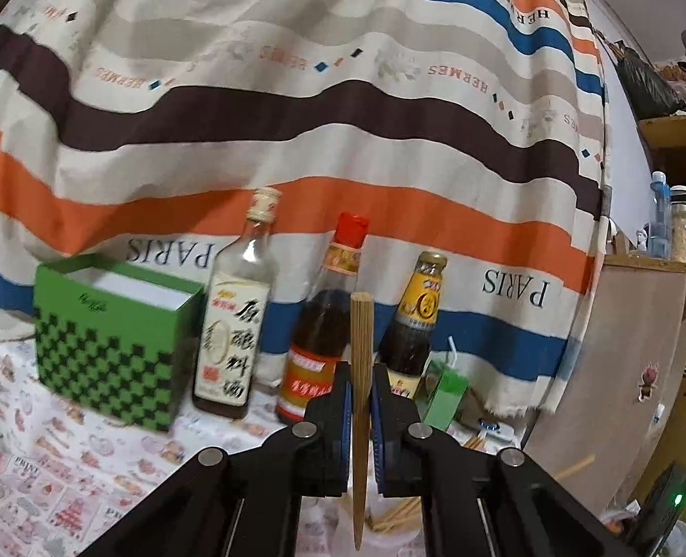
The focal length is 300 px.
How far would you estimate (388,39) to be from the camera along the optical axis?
310 mm

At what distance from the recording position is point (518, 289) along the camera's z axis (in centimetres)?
34.9

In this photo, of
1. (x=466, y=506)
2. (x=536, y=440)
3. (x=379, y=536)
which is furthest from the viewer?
(x=536, y=440)

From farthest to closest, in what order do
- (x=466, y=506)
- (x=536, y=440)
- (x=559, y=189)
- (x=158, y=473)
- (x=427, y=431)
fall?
(x=536, y=440), (x=559, y=189), (x=158, y=473), (x=427, y=431), (x=466, y=506)

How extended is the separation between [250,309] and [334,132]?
0.215m

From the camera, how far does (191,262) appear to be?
355 mm

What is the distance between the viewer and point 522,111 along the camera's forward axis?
37.5cm

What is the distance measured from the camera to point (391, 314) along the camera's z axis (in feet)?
1.181

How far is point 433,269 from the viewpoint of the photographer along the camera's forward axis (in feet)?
1.125

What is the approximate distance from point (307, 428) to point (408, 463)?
0.030 metres

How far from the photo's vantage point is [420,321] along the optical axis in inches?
13.23

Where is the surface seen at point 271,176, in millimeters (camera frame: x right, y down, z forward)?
(-91, -130, 362)

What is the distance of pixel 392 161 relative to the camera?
1.167 feet

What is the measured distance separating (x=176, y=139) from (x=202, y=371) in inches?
9.80

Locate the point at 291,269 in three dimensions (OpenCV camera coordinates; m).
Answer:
(-0.058, -0.011, 0.332)

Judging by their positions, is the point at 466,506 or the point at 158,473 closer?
the point at 466,506

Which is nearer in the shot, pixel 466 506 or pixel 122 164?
pixel 466 506

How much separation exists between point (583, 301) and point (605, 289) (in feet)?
0.141

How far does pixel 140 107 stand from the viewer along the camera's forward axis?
0.262 metres

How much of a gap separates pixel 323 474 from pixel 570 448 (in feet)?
1.533

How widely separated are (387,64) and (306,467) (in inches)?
16.66

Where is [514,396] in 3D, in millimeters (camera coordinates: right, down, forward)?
(222, 153, 327)

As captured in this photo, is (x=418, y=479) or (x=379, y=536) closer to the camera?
(x=418, y=479)
